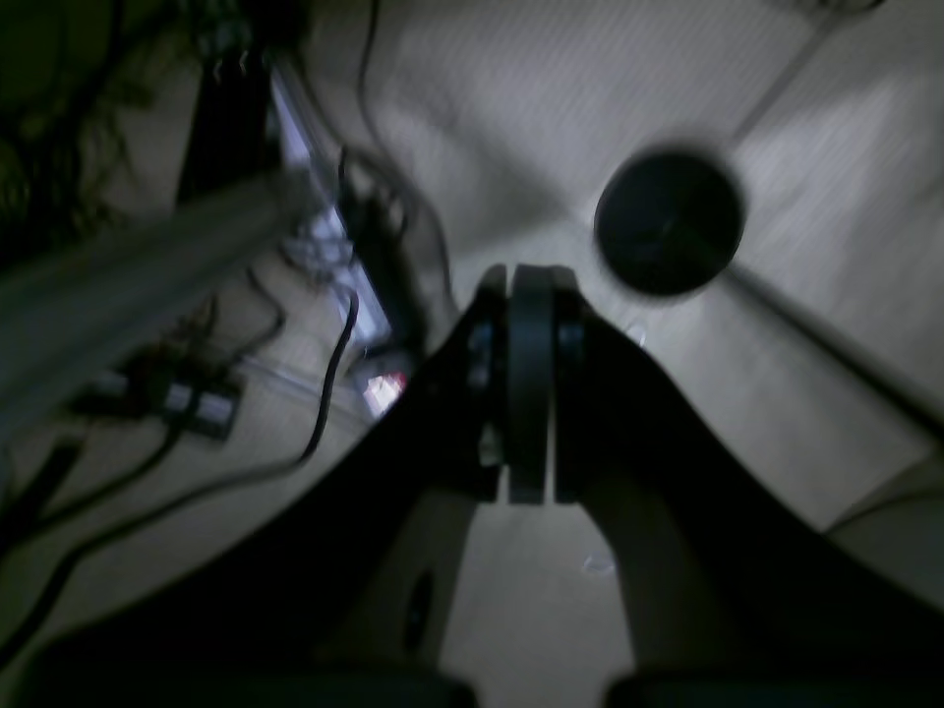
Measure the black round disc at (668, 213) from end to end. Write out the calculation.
Actual size ≈ 20.7 cm
Edges: (668, 149), (668, 296)
Apparent size = 296 − 149 = 147 px
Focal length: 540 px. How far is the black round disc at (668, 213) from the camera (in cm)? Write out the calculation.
Distance = focal length × actual size ÷ apparent size = 540 × 20.7 ÷ 147 = 76.0 cm
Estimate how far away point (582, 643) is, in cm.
116.1
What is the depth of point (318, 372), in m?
0.830
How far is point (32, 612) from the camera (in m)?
0.951
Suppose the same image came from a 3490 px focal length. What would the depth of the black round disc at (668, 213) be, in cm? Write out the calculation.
Distance = focal length × actual size ÷ apparent size = 3490 × 20.7 ÷ 147 = 491.4 cm
